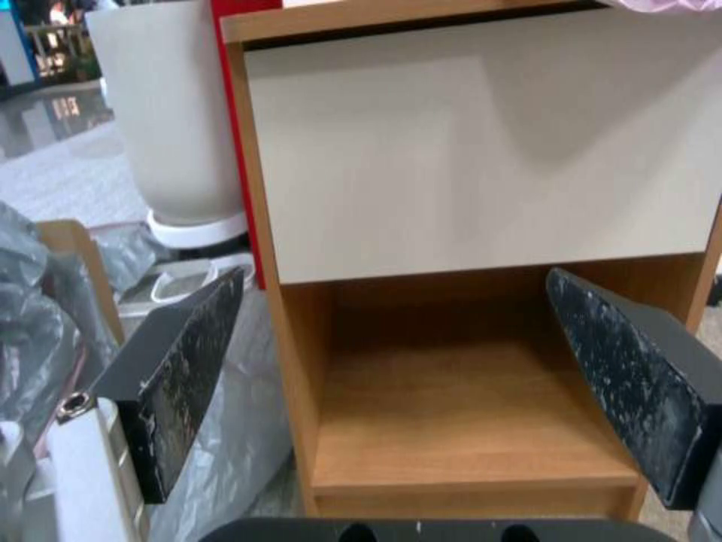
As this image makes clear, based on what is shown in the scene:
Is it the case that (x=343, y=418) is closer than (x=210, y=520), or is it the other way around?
(x=210, y=520)

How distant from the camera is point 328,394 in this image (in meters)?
0.52

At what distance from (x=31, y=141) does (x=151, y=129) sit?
288.4cm

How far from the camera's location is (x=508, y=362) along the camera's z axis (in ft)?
1.75

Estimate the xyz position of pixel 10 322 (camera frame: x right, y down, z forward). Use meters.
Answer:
(-0.503, 0.056, 0.518)

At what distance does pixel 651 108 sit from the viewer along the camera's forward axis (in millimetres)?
257

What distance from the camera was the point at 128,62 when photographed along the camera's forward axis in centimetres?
79.5

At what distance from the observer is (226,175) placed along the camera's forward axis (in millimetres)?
927

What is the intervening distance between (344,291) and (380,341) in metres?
0.11

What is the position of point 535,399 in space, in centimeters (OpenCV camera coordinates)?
(22.9, 12.8, 48.1)

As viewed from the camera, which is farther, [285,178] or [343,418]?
[343,418]

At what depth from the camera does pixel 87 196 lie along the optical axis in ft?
5.33

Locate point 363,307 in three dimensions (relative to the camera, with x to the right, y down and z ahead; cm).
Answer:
(0.4, 5.0, 66.2)

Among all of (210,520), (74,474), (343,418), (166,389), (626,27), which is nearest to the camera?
(74,474)

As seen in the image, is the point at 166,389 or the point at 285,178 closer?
the point at 166,389

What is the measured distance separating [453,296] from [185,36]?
70.1 centimetres

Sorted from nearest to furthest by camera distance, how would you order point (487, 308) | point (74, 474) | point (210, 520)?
1. point (74, 474)
2. point (210, 520)
3. point (487, 308)

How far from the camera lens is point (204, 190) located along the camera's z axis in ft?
3.00

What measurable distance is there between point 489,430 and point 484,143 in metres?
0.29

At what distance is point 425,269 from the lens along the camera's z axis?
312mm

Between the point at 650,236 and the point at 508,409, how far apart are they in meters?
0.24

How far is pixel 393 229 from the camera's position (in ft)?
0.99

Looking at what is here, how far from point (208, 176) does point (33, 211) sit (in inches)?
48.30
